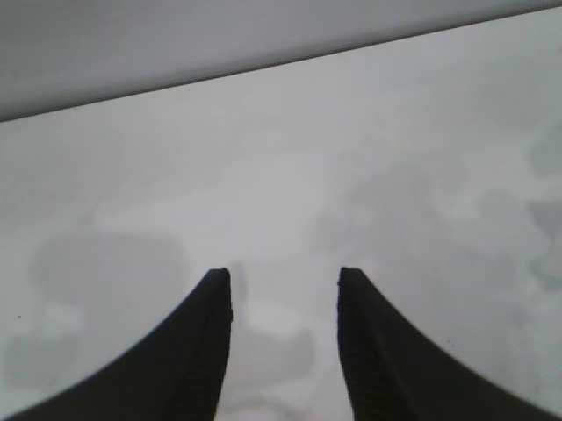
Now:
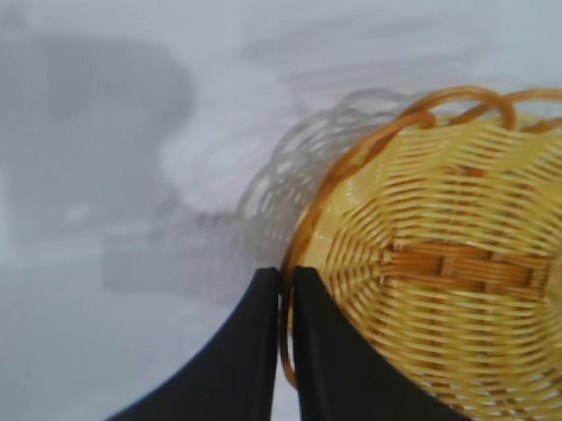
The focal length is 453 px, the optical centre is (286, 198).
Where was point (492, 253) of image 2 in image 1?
out of view
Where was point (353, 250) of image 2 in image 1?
out of view
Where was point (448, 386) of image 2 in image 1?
out of view
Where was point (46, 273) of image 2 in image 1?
out of view
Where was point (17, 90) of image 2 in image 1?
out of view
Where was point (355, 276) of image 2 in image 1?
out of view
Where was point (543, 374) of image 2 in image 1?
out of view
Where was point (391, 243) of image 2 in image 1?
out of view
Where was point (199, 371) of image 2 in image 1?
on the gripper
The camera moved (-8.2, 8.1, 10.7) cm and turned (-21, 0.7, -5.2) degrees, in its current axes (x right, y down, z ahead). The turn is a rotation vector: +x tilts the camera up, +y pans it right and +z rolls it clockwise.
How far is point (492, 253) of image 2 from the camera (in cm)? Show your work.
Same point in image 1: out of view, so can't triangulate
Estimated depth: about 18.2 cm
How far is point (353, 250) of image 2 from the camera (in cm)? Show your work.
Same point in image 1: out of view, so can't triangulate
Estimated depth: about 17.0 cm
